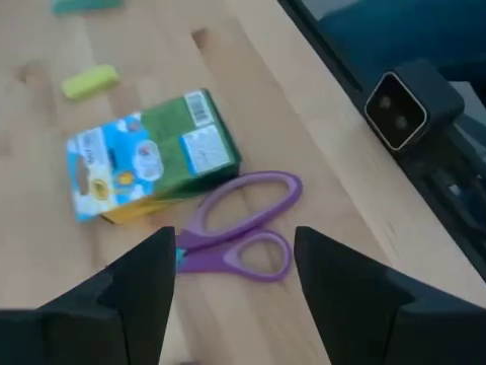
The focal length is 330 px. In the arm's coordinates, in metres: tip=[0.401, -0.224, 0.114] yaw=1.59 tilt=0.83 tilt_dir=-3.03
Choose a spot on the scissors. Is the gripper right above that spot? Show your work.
Scissors: pixel (210, 249)
Going straight down, the gripper lands at: (241, 297)
Error right in the image: about -0.019 m
Error up in the image: about 0.029 m
Image right, in the arm's axes = (cos(yaw), sin(yaw)) = (cos(1.59), sin(1.59)) = (-0.019, 1.000)
Image up, in the arm's axes = (-sin(yaw), cos(yaw)) = (-1.000, -0.019)
Move = error right * image right + error up * image up = -0.019 * (-0.019, 1.000) + 0.029 * (-1.000, -0.019) = (-0.029, -0.020) m
Target = tip + move = (0.401, -0.224) + (-0.029, -0.020) = (0.372, -0.244) m
Distance to move = sqrt((-0.029)^2 + (-0.020)^2) = 0.035 m
Lined up (within 0.02 m)? 0.035 >= 0.02, so no
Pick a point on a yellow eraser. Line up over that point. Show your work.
Yellow eraser: pixel (99, 77)
Going straight down, the gripper lands at: (241, 297)
Error right in the image: about -0.120 m
Error up in the image: about 0.193 m
Image right, in the arm's axes = (cos(yaw), sin(yaw)) = (cos(1.59), sin(1.59)) = (-0.019, 1.000)
Image up, in the arm's axes = (-sin(yaw), cos(yaw)) = (-1.000, -0.019)
Move = error right * image right + error up * image up = -0.120 * (-0.019, 1.000) + 0.193 * (-1.000, -0.019) = (-0.191, -0.124) m
Target = tip + move = (0.401, -0.224) + (-0.191, -0.124) = (0.210, -0.348) m
Distance to move = sqrt((-0.191)^2 + (-0.124)^2) = 0.228 m
Lined up before moving (within 0.02 m)? 0.228 >= 0.02, so no
